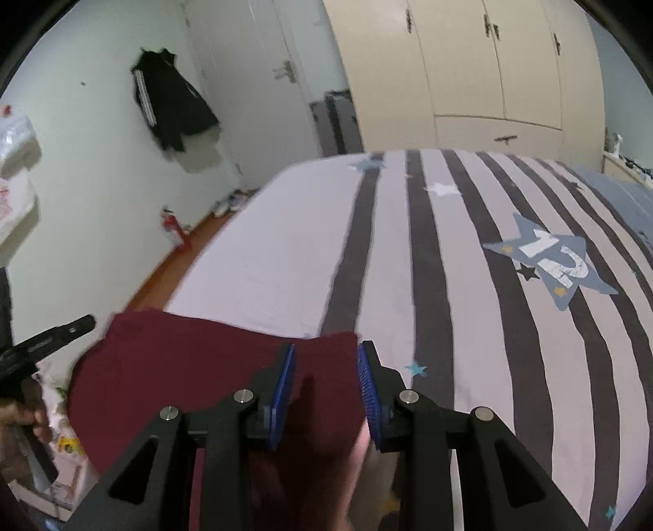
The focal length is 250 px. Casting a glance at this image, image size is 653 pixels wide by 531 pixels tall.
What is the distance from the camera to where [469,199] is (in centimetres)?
37.7

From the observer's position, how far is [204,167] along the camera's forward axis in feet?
5.732

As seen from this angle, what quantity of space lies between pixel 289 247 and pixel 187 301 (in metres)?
0.185

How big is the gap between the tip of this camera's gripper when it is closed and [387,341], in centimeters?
11.9

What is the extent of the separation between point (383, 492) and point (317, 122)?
5.078 ft

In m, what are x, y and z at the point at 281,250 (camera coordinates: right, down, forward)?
(-0.071, -0.052, 0.392)

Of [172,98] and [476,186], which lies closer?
[476,186]

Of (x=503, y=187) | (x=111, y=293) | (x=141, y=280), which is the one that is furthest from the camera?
(x=141, y=280)

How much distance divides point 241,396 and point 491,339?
0.733ft

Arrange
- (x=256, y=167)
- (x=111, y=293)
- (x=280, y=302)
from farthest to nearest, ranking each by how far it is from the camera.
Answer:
(x=256, y=167) → (x=111, y=293) → (x=280, y=302)

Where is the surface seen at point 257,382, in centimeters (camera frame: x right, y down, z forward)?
(-2.5, 3.6, 8.5)

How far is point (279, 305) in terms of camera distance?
0.998 ft

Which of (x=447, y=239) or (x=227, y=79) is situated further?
(x=227, y=79)

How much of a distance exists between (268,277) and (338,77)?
1.703 m

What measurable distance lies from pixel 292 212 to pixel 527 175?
55.0 centimetres

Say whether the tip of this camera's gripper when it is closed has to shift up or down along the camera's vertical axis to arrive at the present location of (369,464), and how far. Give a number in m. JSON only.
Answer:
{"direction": "down", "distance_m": 0.099}

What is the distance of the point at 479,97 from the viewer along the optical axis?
799mm

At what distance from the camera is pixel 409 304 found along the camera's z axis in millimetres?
257

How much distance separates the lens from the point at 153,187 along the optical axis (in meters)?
1.339

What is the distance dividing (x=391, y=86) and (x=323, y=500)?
1366mm

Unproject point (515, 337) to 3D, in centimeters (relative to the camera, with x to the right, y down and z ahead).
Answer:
(18.3, 5.2, 19.1)

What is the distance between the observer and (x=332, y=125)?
1.226 meters

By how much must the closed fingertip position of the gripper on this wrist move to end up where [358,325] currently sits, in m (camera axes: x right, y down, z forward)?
(0.031, 0.006, 0.126)

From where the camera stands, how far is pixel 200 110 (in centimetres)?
143.8

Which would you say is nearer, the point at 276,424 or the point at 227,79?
the point at 276,424

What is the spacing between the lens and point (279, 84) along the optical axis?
1.420 meters

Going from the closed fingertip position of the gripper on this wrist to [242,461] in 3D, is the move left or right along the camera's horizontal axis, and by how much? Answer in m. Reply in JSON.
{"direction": "left", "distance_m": 0.023}
